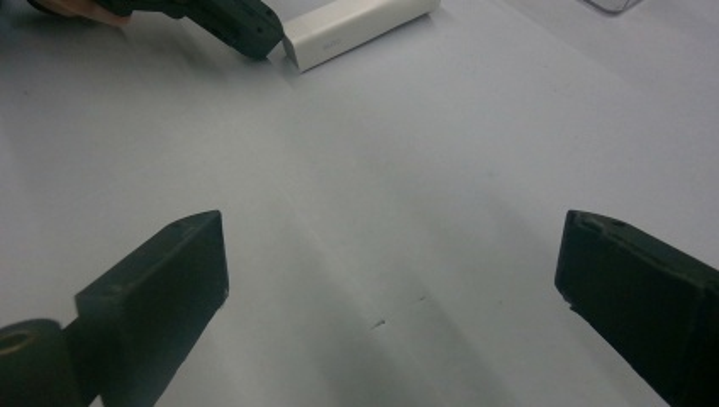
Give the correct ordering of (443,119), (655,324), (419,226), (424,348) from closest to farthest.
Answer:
(655,324)
(424,348)
(419,226)
(443,119)

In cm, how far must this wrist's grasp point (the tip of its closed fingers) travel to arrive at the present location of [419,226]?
4.5

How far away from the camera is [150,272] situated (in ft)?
0.207

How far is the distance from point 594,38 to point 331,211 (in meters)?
0.178

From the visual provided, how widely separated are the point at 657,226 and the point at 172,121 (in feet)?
0.740

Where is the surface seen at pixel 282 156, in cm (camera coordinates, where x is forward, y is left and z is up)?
(17.2, 3.6, 2.1)

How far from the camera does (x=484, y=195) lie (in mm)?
160

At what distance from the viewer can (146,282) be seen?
0.203 ft

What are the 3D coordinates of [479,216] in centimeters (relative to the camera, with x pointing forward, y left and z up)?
(15.6, -5.1, -0.6)

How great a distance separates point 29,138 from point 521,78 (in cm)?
25.0

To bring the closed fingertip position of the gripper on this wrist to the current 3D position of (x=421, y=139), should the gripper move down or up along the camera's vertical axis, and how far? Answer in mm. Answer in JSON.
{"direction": "up", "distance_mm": 36}

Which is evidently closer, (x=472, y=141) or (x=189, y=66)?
(x=472, y=141)

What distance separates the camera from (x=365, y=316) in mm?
138

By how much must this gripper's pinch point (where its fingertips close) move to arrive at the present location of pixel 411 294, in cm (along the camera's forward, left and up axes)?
(2.9, -1.1, -2.9)

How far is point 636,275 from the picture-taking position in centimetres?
7.2

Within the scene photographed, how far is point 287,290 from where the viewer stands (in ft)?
0.469

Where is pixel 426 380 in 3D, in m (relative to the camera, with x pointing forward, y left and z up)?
(0.127, -0.023, -0.062)

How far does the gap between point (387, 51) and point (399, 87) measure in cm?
2.7

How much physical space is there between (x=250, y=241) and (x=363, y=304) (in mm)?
54

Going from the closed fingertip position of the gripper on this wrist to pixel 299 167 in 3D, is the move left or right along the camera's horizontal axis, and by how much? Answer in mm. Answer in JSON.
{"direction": "left", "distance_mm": 36}

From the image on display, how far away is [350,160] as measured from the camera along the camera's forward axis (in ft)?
0.558

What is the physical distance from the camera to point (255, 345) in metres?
0.134

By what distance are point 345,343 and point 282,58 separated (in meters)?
0.152

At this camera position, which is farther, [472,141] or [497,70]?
[497,70]

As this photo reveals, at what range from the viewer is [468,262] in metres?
0.147

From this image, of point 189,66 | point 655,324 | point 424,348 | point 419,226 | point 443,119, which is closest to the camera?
point 655,324

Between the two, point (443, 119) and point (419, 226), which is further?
point (443, 119)
